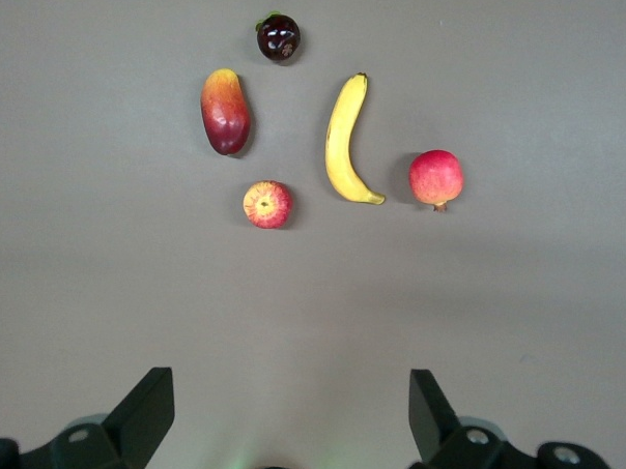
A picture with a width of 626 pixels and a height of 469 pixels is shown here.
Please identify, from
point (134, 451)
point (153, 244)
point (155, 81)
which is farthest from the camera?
point (153, 244)

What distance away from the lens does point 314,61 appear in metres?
0.603

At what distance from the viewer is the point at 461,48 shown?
23.08 inches

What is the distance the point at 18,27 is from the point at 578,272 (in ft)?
3.129

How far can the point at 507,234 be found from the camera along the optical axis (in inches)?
24.57

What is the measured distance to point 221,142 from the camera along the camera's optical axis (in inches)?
22.81

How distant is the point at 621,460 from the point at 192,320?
2.524ft

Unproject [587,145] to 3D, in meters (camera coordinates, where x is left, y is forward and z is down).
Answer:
(-0.411, 0.595, -0.134)

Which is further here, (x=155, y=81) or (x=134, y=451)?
(x=155, y=81)

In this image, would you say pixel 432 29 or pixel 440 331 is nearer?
pixel 432 29

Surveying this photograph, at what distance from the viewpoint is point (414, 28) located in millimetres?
587

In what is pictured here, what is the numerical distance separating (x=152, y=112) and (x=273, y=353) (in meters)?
0.439

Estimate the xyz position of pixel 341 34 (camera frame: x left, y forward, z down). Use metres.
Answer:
(-0.042, 0.594, -0.296)

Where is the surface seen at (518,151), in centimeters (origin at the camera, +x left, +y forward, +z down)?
(-31.2, 60.3, -12.6)

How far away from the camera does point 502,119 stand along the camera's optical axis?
0.598 meters

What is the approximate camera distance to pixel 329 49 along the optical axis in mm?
599

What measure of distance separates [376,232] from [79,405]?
61.8 centimetres

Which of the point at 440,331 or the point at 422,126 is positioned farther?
the point at 440,331

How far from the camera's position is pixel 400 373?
2.211ft

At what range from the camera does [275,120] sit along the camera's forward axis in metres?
0.621

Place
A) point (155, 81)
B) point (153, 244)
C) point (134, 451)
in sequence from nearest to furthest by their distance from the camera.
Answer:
point (134, 451) → point (155, 81) → point (153, 244)

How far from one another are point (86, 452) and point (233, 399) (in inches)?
25.77

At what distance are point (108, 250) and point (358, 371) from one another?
0.468m
